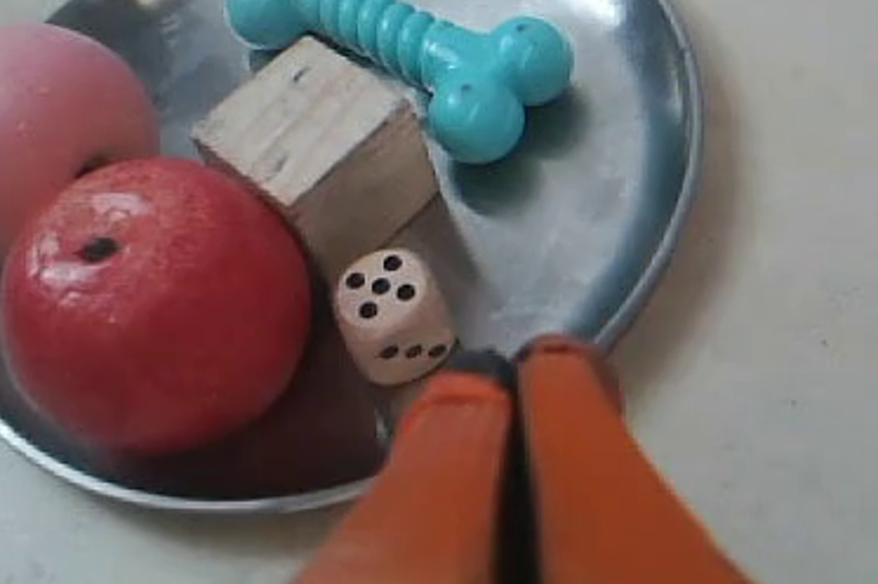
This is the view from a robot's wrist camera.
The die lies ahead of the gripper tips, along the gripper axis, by 18 cm.
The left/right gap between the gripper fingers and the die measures 3 cm to the left.
